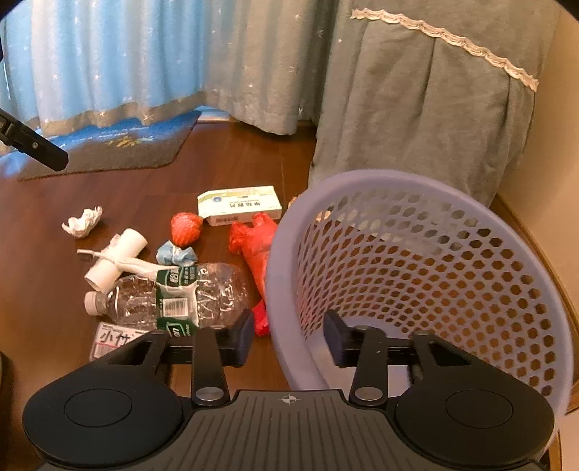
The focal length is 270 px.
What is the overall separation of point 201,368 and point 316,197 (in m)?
0.13

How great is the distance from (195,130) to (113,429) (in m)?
0.81

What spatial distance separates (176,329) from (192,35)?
2.416ft

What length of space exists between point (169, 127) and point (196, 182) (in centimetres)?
34.1

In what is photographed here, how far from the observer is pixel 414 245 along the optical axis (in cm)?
23.3

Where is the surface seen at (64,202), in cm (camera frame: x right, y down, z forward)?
(-50.3, -10.7, 44.6)

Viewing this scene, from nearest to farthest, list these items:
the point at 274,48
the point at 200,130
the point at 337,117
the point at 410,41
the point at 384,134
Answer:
the point at 410,41
the point at 384,134
the point at 337,117
the point at 274,48
the point at 200,130

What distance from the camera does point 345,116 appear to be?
0.39 m

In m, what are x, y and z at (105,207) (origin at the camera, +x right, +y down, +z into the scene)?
(-0.367, -0.085, 0.447)

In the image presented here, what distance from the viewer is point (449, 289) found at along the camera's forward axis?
228 mm

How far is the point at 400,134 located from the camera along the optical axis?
36.7 cm

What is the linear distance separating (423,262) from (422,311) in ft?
0.18

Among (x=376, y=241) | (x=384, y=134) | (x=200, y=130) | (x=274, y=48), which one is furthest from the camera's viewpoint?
(x=200, y=130)

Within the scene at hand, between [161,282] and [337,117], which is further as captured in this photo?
[337,117]

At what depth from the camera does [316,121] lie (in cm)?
71.4

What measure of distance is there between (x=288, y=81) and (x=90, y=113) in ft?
2.13

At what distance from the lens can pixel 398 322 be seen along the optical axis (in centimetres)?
26.2

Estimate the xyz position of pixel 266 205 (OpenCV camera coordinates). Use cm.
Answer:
(-3.9, -7.5, 45.4)

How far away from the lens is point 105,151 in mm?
598

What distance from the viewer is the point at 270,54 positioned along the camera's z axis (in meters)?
0.53

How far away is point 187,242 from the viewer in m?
0.38

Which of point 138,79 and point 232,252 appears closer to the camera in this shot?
point 232,252

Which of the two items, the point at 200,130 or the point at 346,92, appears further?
the point at 200,130
